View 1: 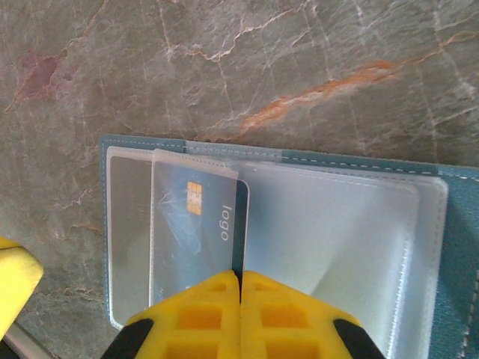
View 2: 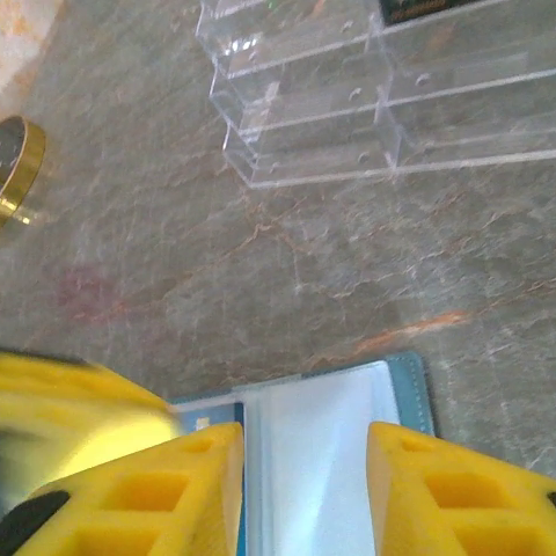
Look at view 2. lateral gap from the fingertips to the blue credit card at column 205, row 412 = left: 0.054 metres
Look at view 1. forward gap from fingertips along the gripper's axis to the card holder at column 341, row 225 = 0.006 metres
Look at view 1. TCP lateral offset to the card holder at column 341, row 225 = right: 0.030 metres
